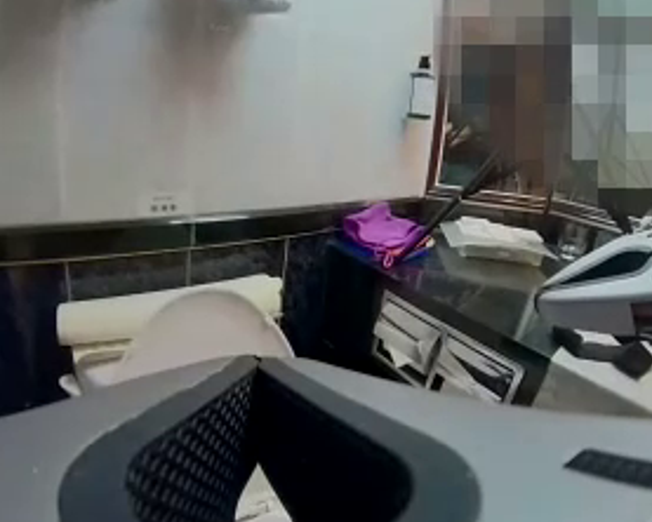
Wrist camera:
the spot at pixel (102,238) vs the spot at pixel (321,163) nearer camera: the spot at pixel (102,238)
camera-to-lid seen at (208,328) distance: 54.0 centimeters
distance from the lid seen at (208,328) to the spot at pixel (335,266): 42.4 centimeters
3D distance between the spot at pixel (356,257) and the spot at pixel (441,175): 43.2 centimeters
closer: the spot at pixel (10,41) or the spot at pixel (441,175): the spot at pixel (10,41)
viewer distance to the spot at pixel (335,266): 90.0 centimeters
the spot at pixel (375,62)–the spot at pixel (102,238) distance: 72.2 centimeters
